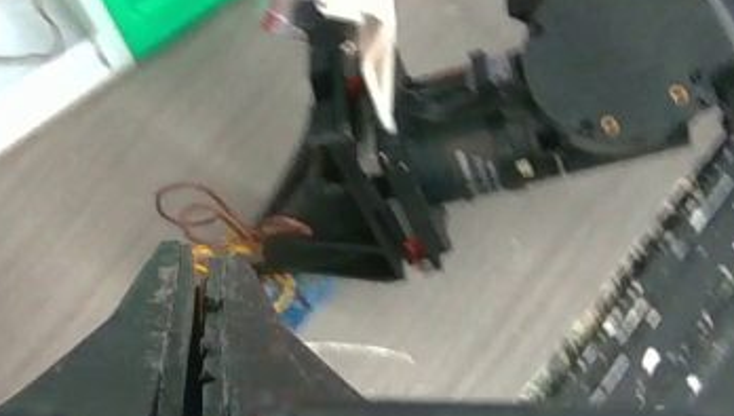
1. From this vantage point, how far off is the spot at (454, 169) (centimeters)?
~38.7 centimeters
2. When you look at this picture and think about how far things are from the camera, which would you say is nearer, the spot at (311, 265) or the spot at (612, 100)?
the spot at (612, 100)
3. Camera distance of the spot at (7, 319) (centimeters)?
~50.9 centimeters
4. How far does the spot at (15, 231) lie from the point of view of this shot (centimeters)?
~51.9 centimeters
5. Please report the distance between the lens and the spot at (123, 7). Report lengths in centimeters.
~50.0 centimeters
